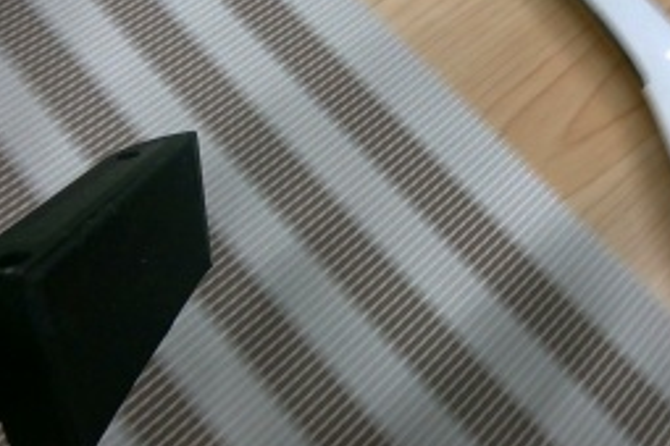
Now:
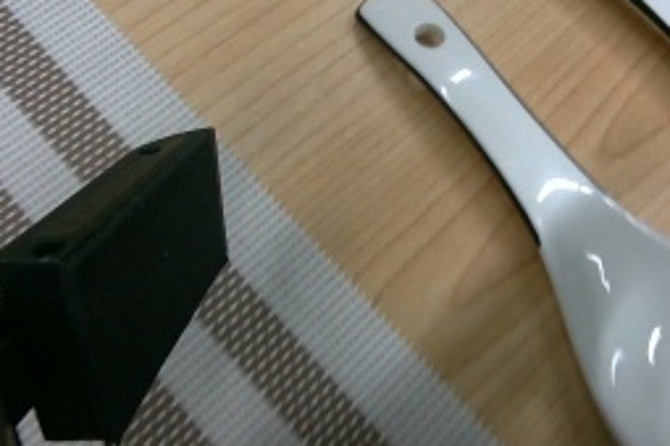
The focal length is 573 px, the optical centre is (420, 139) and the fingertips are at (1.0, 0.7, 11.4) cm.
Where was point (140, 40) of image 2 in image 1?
out of view
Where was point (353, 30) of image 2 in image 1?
out of view
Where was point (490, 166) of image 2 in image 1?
[600, 28]
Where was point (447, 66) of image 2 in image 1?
out of view
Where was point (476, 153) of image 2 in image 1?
[587, 18]
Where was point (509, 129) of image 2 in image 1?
out of view
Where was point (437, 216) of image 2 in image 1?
[549, 71]
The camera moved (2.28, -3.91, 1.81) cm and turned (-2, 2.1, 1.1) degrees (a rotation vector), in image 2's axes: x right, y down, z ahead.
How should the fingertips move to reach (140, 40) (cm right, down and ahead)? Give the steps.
Same point in image 1: out of view, so can't triangulate
Estimated depth ≈ 12.9 cm
Right of the camera = (x - centre x) * depth / focal length = (140 - 420) * 12.9 / 573 = -6.3 cm
Down from the camera = (y - centre y) * depth / focal length = (40 - 139) * 12.9 / 573 = -2.2 cm
From the fingertips = (right, down, depth) - fingertips = (-6.3, -2.2, 12.9) - (1.0, 0.7, 11.4) = (-7.3, -2.9, 1.5) cm
Between the fingers? no
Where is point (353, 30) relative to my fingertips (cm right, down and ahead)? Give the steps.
Same point in image 1: out of view, so can't triangulate
Estimated depth ≈ 13.7 cm
Right of the camera = (x - centre x) * depth / focal length = (353 - 420) * 13.7 / 573 = -1.6 cm
Down from the camera = (y - centre y) * depth / focal length = (30 - 139) * 13.7 / 573 = -2.6 cm
From the fingertips = (right, down, depth) - fingertips = (-1.6, -2.6, 13.7) - (1.0, 0.7, 11.4) = (-2.6, -3.3, 2.3) cm
Between the fingers? no
